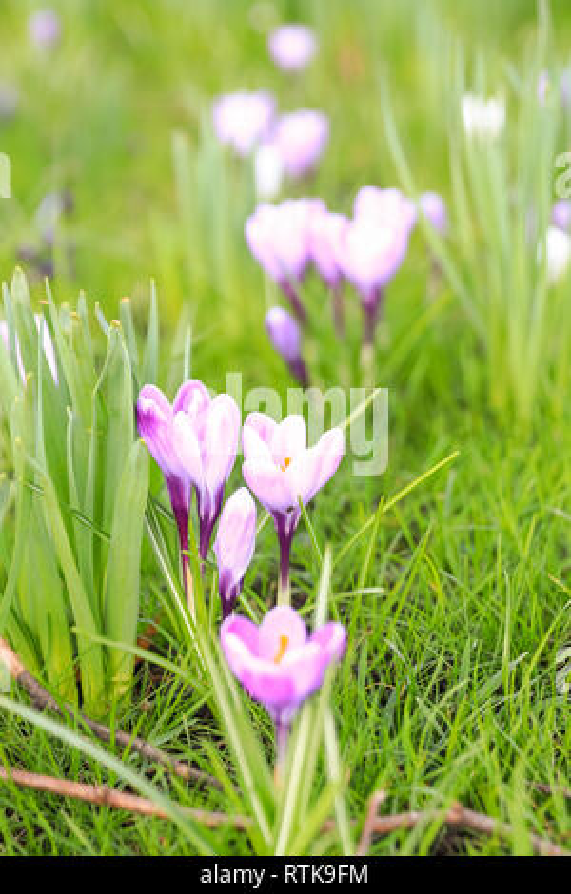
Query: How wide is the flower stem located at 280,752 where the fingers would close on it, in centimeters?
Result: 0.4
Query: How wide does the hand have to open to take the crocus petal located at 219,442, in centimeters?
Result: 1.6
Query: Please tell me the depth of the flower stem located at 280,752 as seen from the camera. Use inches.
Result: 28.5
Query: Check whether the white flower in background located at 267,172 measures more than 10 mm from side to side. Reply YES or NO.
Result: YES
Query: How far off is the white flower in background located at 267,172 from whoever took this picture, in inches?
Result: 53.3
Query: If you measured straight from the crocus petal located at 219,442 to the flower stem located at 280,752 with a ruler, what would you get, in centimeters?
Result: 15.5
